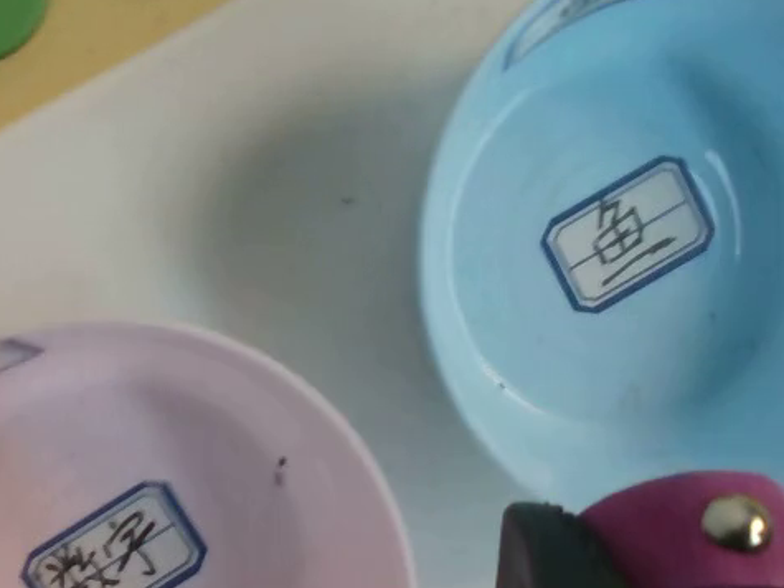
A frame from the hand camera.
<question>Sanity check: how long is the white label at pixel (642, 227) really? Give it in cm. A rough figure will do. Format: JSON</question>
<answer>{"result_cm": 4}</answer>
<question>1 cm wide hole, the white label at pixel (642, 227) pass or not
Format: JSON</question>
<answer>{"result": false}</answer>
